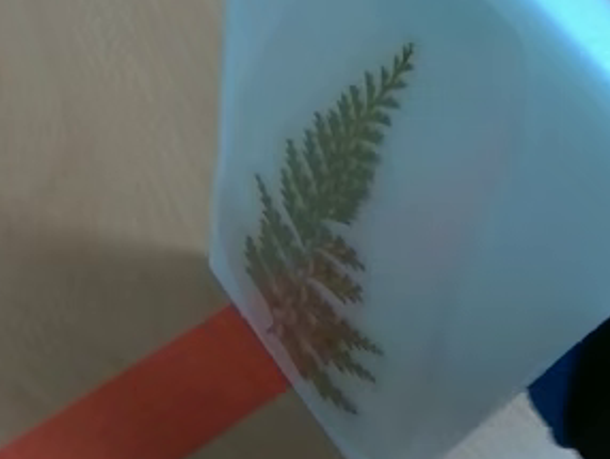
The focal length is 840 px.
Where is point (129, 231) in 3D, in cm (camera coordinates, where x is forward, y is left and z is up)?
(17.8, 3.8, 0.0)

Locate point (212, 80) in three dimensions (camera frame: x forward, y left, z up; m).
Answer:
(0.195, 0.022, 0.035)

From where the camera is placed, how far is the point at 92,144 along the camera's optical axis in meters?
0.187

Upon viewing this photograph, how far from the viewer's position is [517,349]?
9.1cm

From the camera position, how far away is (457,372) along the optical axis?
4.12 inches

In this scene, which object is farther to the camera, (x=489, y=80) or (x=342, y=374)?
(x=342, y=374)

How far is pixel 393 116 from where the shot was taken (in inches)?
3.35

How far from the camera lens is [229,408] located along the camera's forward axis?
163 millimetres

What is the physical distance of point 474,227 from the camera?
84mm

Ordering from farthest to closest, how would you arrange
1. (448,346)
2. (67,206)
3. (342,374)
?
(67,206), (342,374), (448,346)

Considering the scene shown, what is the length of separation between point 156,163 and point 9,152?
0.033 meters

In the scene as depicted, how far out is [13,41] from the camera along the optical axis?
19.8 cm

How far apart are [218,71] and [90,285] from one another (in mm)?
60

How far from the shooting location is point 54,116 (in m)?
0.189

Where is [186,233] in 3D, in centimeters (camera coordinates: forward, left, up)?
(17.9, 2.5, -0.1)

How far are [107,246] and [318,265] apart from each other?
7.0 cm

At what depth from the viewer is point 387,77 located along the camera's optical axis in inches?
3.25

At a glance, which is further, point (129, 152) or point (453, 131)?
point (129, 152)

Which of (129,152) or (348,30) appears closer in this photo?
(348,30)

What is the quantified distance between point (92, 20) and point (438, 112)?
0.477ft

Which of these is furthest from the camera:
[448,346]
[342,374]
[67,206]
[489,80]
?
[67,206]

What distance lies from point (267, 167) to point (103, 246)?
69 mm
